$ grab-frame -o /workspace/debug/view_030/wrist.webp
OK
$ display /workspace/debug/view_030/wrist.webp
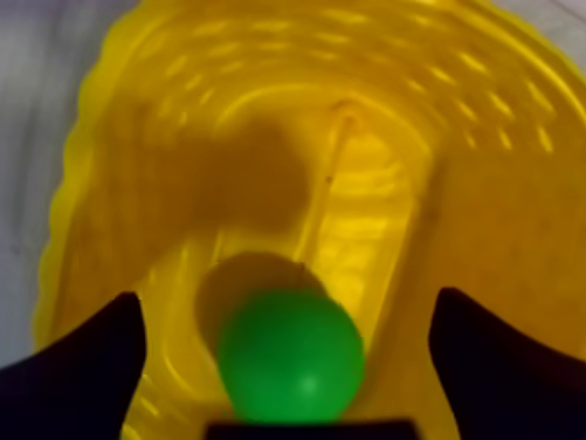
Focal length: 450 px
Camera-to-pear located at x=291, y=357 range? around 17.8 centimetres
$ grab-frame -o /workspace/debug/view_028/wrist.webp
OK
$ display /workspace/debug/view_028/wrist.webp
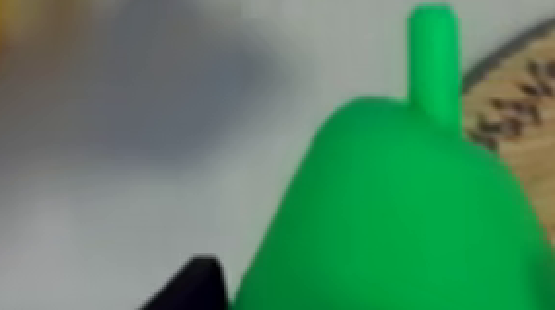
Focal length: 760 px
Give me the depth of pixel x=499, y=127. around 34.9 centimetres
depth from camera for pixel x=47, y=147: around 35.7 centimetres
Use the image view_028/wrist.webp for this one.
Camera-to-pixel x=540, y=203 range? around 36.1 centimetres
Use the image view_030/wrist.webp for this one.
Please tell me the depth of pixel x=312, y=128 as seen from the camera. around 21.4 centimetres
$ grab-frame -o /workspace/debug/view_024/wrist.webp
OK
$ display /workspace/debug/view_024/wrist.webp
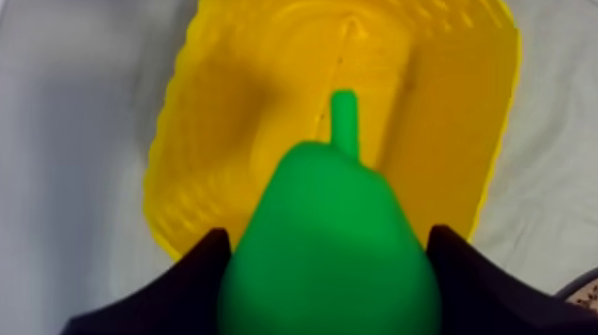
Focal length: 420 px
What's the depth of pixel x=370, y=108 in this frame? around 32.3 centimetres
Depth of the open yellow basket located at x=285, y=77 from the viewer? around 31.5 centimetres
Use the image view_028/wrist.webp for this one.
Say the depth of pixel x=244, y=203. around 36.3 centimetres
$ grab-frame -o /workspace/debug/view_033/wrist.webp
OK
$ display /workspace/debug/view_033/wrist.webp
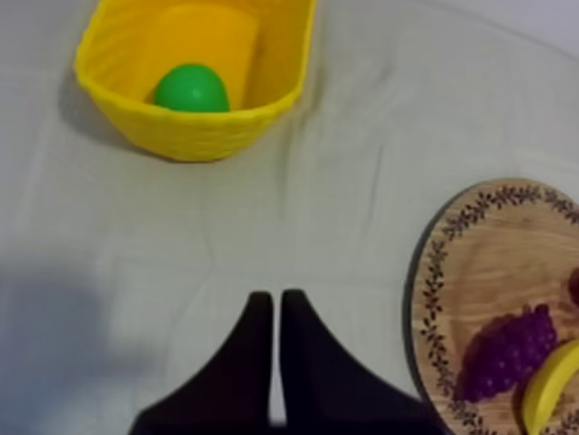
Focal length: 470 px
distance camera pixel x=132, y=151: around 44.9 centimetres
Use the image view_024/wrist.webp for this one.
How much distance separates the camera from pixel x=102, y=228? around 32.8 centimetres
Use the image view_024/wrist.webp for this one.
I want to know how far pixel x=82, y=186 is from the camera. around 32.4 centimetres
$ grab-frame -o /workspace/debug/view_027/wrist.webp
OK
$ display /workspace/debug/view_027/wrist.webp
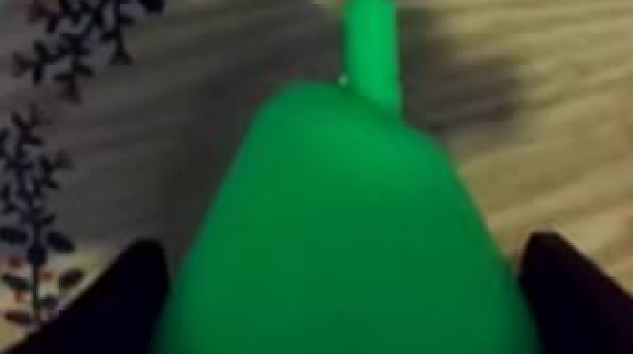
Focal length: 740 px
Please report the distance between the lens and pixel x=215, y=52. around 15.7 centimetres
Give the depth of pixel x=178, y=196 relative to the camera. around 17.4 centimetres
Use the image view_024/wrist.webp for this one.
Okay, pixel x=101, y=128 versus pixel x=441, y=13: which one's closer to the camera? pixel x=441, y=13
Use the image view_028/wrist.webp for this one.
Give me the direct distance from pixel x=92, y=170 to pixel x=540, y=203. around 22.2 centimetres
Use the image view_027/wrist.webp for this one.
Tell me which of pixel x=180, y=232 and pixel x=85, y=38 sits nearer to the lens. pixel x=85, y=38
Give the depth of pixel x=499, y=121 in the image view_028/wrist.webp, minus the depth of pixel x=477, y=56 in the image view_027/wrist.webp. 17.9 centimetres
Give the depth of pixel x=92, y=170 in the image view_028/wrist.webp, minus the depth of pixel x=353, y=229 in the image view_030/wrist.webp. 12.9 centimetres
